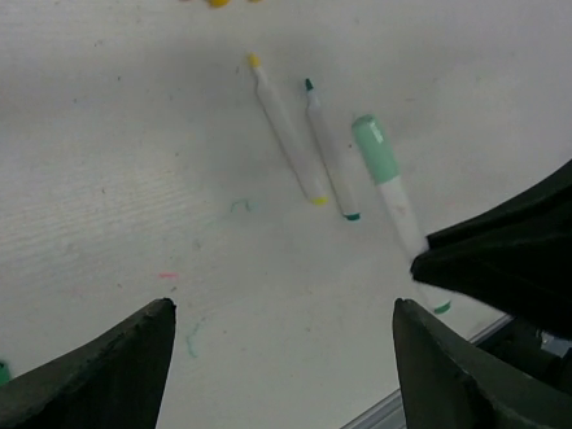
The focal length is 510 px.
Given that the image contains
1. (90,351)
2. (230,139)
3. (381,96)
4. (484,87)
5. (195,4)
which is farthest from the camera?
(484,87)

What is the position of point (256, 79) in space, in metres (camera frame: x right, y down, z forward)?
(-0.018, -0.081, 0.305)

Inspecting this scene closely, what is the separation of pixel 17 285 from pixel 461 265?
0.705ft

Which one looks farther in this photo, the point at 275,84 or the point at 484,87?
the point at 484,87

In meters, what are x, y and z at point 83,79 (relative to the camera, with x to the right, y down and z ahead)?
(-0.097, -0.065, 0.248)

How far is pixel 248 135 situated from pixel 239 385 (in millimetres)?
175

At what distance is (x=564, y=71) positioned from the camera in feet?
1.76

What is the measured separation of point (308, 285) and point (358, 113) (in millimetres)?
131

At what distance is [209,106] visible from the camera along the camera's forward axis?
0.956 feet

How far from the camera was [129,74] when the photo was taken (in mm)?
260

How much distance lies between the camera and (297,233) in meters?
0.36

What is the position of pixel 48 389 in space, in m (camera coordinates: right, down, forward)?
(-0.038, 0.028, 0.082)

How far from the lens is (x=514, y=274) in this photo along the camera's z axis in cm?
22.4

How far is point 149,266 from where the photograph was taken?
0.962 feet

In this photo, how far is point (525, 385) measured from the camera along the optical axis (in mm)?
81

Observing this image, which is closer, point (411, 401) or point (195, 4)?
point (411, 401)

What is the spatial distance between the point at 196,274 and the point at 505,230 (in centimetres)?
18.1

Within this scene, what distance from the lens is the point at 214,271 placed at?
0.32 meters

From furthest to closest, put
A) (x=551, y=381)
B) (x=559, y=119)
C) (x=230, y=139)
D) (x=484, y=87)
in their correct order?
(x=559, y=119) → (x=551, y=381) → (x=484, y=87) → (x=230, y=139)

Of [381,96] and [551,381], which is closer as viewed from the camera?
[381,96]

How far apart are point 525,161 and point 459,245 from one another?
1.154ft

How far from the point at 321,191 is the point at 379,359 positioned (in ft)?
0.62

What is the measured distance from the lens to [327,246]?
1.239 ft
